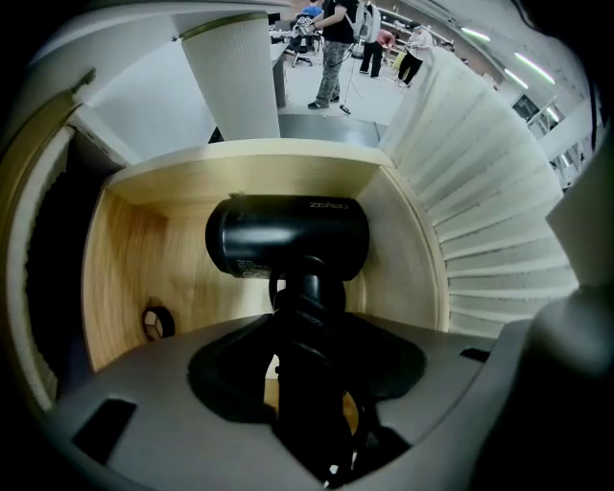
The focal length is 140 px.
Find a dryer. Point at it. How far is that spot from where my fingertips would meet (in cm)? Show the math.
Where the fingertips would meet: at (317, 312), depth ≈ 11.0 cm
Dryer: at (288, 236), depth ≈ 10.9 cm
Forward = object depth − fingertip depth = 10.9 − 11.0 = -0.1 cm
Right of the fingertips ≈ -2.2 cm
Down from the fingertips ≈ -6.0 cm
Straight-line distance = √(forward² + right² + down²) = √((-0.1)² + (-2.2)² + (-6.0)²) = 6.4 cm
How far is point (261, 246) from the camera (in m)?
0.110
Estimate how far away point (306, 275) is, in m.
0.105
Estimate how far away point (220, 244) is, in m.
0.108
